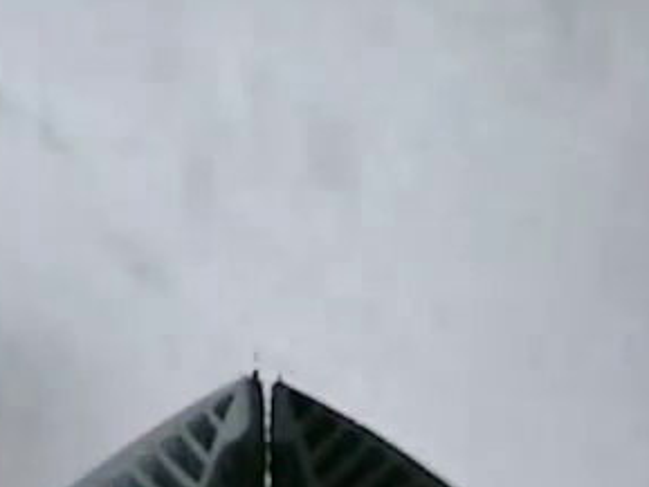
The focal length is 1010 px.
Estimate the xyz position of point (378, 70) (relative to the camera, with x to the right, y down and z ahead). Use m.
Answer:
(0.011, -0.034, 0.200)

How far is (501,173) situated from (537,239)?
0.014m

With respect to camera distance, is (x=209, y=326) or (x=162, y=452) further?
(x=209, y=326)

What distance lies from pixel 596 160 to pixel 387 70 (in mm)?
44

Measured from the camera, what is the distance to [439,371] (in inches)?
7.91

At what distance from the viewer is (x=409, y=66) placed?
20.0 centimetres

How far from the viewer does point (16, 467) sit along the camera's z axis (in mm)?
214

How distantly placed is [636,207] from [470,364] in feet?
0.145

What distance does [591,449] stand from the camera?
197 mm

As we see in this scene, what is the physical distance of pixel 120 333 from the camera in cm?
21.0

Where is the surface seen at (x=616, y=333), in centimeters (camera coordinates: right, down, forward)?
(5.6, 1.7, 19.6)

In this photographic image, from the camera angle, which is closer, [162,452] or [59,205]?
[162,452]

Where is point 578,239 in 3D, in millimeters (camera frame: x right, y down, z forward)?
(49, -1, 196)

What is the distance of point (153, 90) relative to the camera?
0.207 meters

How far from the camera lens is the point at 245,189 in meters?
0.205

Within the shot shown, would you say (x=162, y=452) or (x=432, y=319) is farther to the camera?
(x=432, y=319)

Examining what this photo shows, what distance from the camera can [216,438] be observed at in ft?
0.384

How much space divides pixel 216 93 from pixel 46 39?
38 millimetres

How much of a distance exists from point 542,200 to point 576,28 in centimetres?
3.4

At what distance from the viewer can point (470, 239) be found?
0.653 feet

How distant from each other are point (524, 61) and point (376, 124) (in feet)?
0.102
